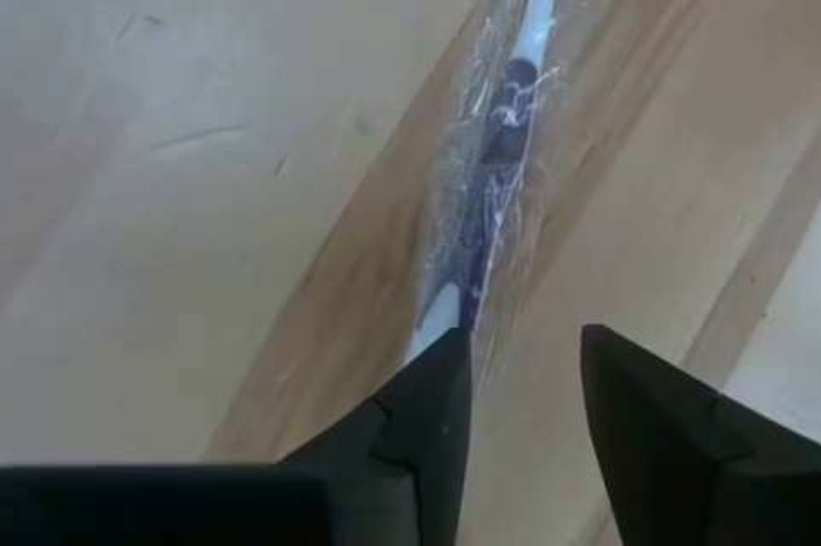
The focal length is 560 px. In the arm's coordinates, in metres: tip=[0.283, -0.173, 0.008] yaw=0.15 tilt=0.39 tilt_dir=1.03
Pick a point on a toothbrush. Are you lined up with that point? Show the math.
Toothbrush: pixel (453, 309)
Where the gripper would land: (507, 324)
Offset right in the image ≈ -0.013 m
Offset up in the image ≈ 0.004 m
Image right, in the arm's axes = (cos(yaw), sin(yaw)) = (cos(0.15), sin(0.15)) = (0.989, 0.149)
Image up, in the arm's axes = (-sin(yaw), cos(yaw)) = (-0.149, 0.989)
Move = offset right × image right + offset up × image up = -0.013 × (0.989, 0.149) + 0.004 × (-0.149, 0.989) = (-0.013, 0.002) m
Target = tip + move = (0.283, -0.173) + (-0.013, 0.002) = (0.270, -0.171) m
Distance to move = √((-0.013)² + 0.002²) = 0.013 m
Lined up (within 0.02 m)? 0.013 < 0.02, so yes
